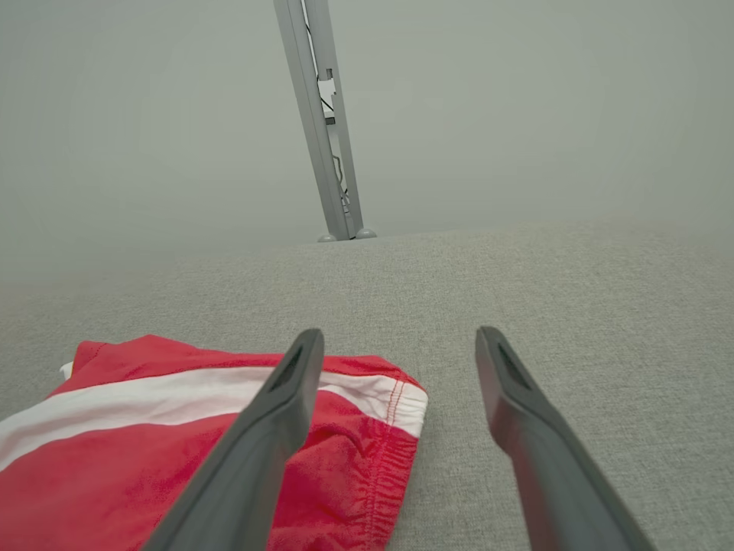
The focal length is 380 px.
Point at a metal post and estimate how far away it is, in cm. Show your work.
Location: (321, 123)
Endpoints: (302, 122), (345, 114)
Size in the image = sqrt((345 - 302)**2 + (122 - 114)**2) = 44 px
Actual size ~ 7.1 cm
Depth = focal length * actual size / size in the image = 380 * 7.1 / 44 = 61.3 cm
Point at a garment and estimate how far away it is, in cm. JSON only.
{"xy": [134, 451], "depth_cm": 15.1}
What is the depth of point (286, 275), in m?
0.35
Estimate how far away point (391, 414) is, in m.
0.17
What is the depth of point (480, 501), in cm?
17.0
